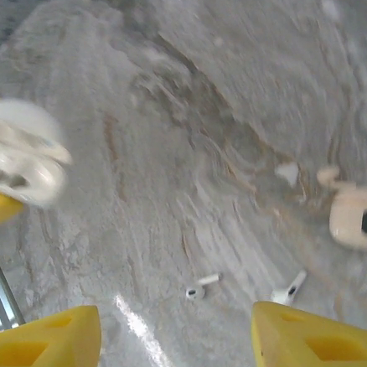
- What's the left-right separation from the fingertips to the held case @ (7,166) in mm?
- 73 millimetres left
- From where this photo was taken, how far away is the held case @ (7,166) in mm?
- 143 millimetres
- How far should the fingers shift up or down, in the wrist frame, to be in line with the held case @ (7,166) in mm?
- 22 millimetres up
